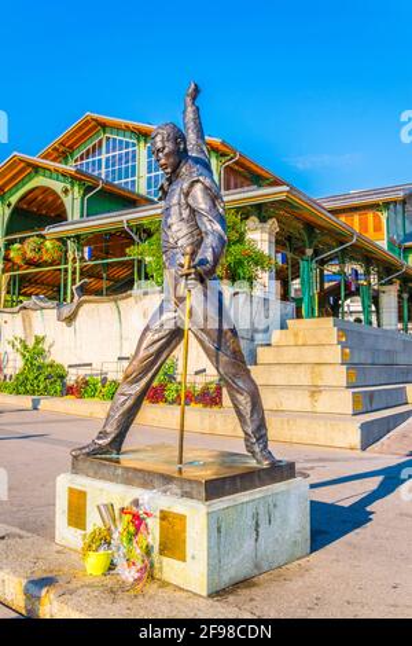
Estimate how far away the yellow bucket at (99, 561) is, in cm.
319.5
